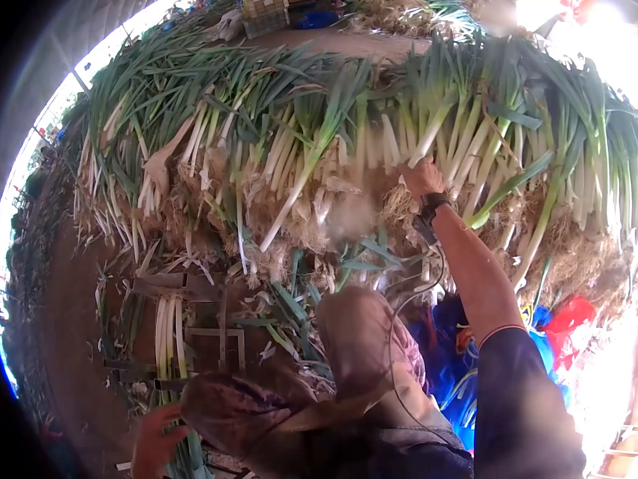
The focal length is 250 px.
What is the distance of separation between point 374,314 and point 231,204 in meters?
0.569

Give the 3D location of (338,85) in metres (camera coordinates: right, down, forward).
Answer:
(0.044, -0.506, 0.690)

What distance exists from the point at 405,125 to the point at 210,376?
2.687 feet

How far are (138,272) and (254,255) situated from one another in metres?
0.814

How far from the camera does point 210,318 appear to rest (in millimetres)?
885

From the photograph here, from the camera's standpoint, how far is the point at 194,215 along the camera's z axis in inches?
34.14

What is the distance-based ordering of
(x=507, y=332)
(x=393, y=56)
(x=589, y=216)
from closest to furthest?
(x=507, y=332), (x=589, y=216), (x=393, y=56)

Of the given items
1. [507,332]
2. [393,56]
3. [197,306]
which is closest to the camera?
[507,332]

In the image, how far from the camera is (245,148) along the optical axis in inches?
30.58

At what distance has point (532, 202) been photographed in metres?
0.426

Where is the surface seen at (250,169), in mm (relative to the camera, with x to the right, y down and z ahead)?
(-216, -213, 718)

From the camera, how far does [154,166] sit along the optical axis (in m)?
0.726

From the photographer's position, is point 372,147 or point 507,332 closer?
point 507,332

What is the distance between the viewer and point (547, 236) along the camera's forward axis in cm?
40.4

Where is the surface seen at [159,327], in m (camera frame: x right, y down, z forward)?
(-0.566, 0.292, 0.677)

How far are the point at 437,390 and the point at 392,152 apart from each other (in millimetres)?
687

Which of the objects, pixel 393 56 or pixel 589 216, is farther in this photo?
pixel 393 56

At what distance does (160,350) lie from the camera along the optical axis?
62.9cm

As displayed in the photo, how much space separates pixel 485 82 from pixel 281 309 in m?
0.997

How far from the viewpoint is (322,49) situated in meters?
1.614

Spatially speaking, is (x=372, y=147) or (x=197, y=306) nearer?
(x=372, y=147)

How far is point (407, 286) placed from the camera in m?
0.767

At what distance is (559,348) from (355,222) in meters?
0.886
